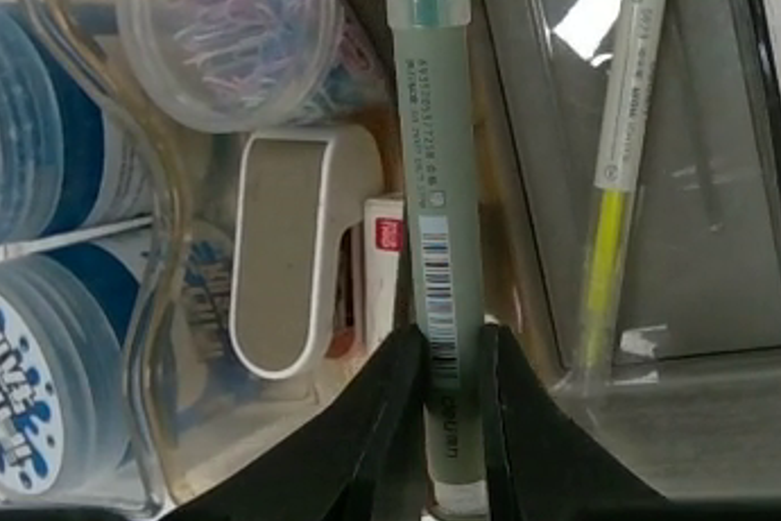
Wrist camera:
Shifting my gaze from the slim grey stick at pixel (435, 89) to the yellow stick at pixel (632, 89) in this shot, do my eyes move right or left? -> Right.
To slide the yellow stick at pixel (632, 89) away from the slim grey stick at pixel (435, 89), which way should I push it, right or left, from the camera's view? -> Right.
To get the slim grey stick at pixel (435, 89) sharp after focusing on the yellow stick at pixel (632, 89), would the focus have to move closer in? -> Yes.
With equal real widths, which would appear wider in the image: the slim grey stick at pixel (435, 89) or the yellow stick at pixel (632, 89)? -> The slim grey stick.
